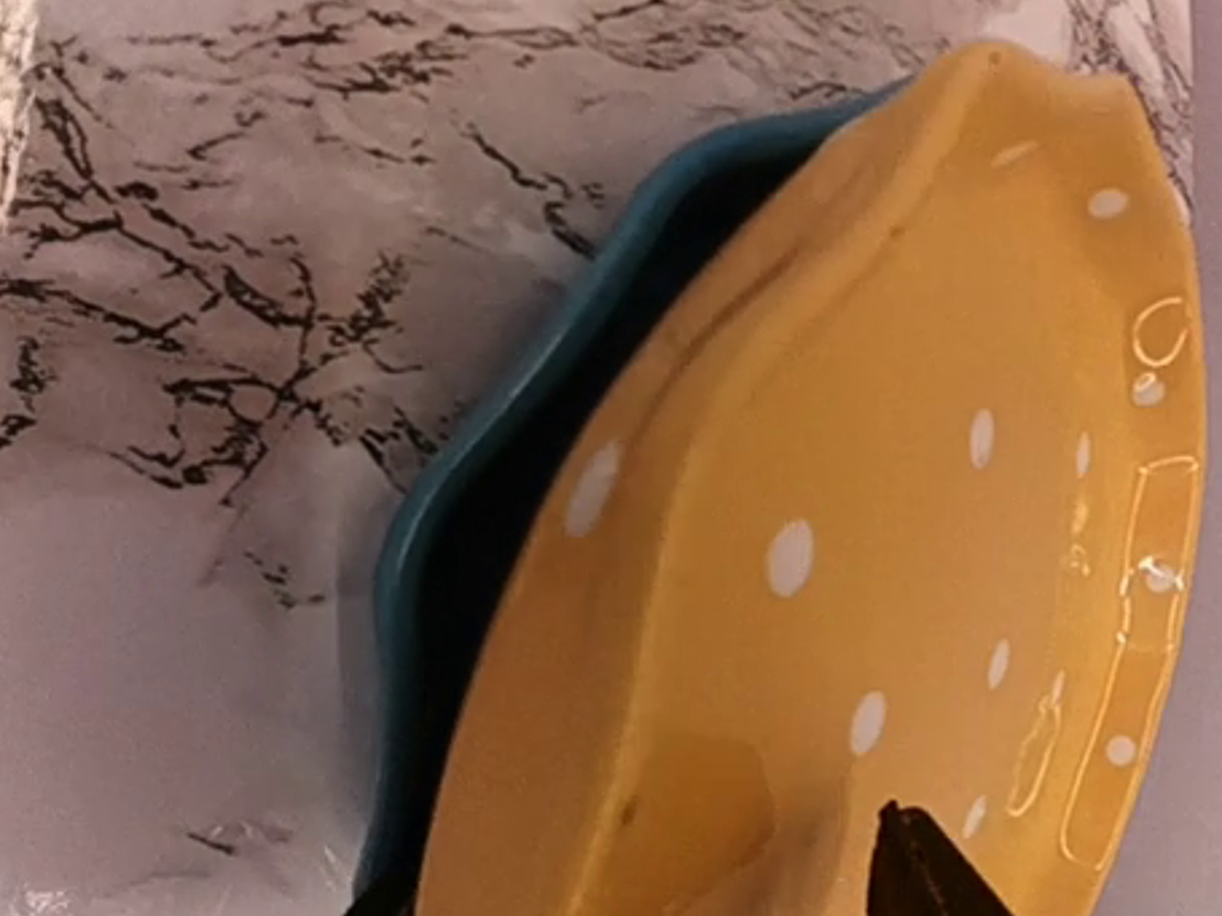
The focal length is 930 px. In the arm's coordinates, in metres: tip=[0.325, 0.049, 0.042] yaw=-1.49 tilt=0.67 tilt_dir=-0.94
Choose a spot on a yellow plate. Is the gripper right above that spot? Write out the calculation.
Yellow plate: at (858, 557)
Going straight down, the gripper lands at: (507, 743)
Offset right in the image ≈ 0.039 m
Offset up in the image ≈ 0.027 m
Image right, in the arm's axes = (cos(yaw), sin(yaw)) = (cos(-1.49), sin(-1.49)) = (0.081, -0.997)
Image up, in the arm's axes = (-sin(yaw), cos(yaw)) = (0.997, 0.081)
Move = offset right × image right + offset up × image up = 0.039 × (0.081, -0.997) + 0.027 × (0.997, 0.081) = (0.030, -0.037) m
New position = tip + move = (0.325, 0.049) + (0.030, -0.037) = (0.355, 0.012) m
Length of the move = √(0.030² + (-0.037)²) = 0.048 m
Lined up (within 0.02 m)? 0.048 ≥ 0.02, so no
